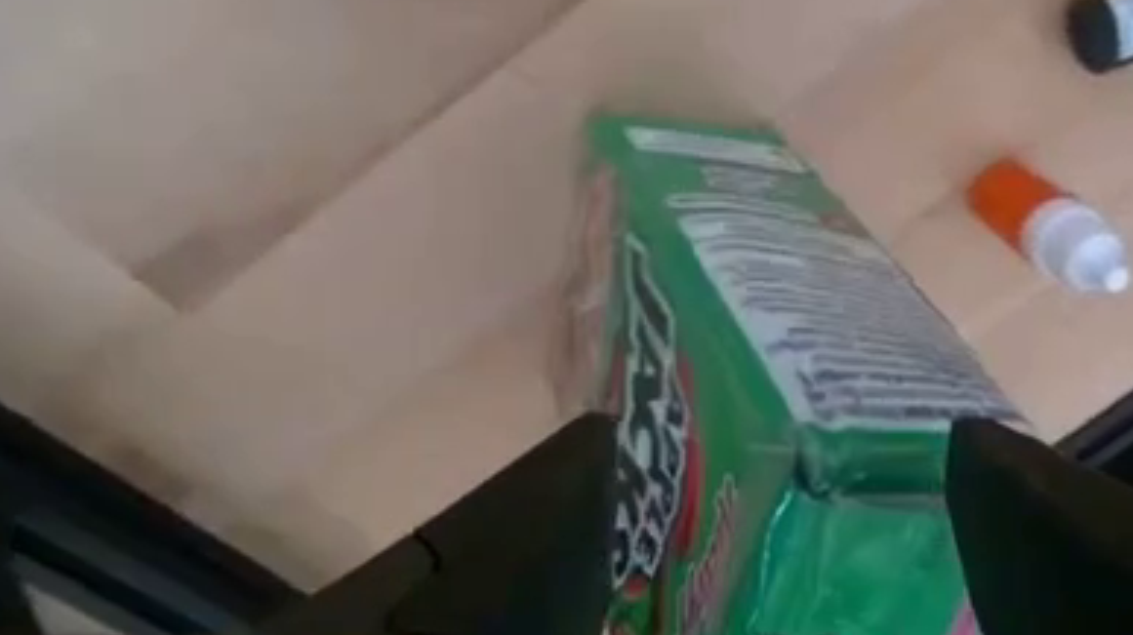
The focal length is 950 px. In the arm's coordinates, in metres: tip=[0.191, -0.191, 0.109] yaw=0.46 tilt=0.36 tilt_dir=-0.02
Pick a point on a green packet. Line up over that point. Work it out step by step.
Green packet: at (768, 393)
Where the gripper would land: (772, 439)
Error right in the image ≈ 0.003 m
Error up in the image ≈ 0.003 m
Image right, in the arm's axes = (cos(yaw), sin(yaw)) = (cos(0.46), sin(0.46)) = (0.896, 0.444)
Image up, in the arm's axes = (-sin(yaw), cos(yaw)) = (-0.444, 0.896)
Move = error right * image right + error up * image up = 0.003 * (0.896, 0.444) + 0.003 * (-0.444, 0.896) = (0.001, 0.004) m
Target = tip + move = (0.191, -0.191) + (0.001, 0.004) = (0.192, -0.187) m
Distance to move = sqrt(0.001^2 + 0.004^2) = 0.004 m
Lined up before the move (within 0.02 m)? 0.004 < 0.02, so yes
